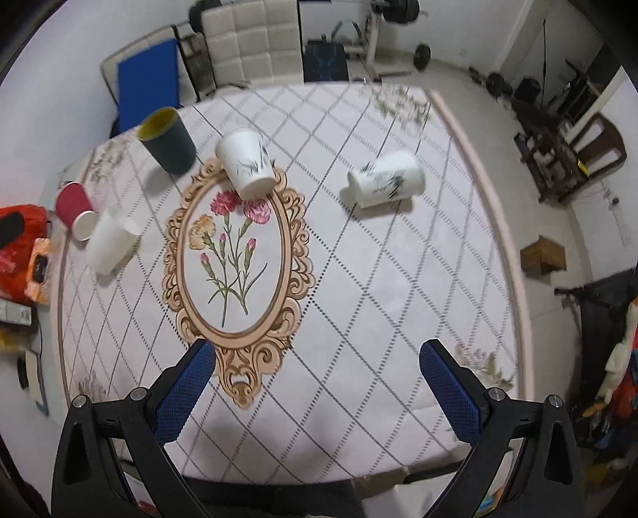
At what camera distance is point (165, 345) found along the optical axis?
284 millimetres

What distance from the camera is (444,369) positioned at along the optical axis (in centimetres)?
8.6

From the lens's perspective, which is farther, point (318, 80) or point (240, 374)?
point (318, 80)

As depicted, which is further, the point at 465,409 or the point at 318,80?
the point at 318,80

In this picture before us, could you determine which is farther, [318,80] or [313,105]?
[318,80]

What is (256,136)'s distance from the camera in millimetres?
302

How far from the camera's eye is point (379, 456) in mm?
250

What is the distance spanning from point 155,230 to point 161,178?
0.346 ft

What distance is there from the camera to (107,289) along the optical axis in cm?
30.1

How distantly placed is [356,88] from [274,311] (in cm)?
46.9

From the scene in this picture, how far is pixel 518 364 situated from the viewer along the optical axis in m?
0.28

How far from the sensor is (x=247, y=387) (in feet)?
0.90

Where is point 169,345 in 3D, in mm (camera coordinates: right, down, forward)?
(-204, 104, 284)

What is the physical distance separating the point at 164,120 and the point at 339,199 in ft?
1.02

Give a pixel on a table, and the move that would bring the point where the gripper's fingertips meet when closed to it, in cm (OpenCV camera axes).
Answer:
[399,279], offset (10.7, -2.5, 18.3)

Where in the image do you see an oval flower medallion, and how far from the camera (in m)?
(235, 263), 0.314 m

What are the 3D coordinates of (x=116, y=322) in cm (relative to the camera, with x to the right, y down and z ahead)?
(-32.1, 8.2, 28.8)

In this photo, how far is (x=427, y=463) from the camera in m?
0.24

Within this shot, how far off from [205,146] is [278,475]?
1.752 feet
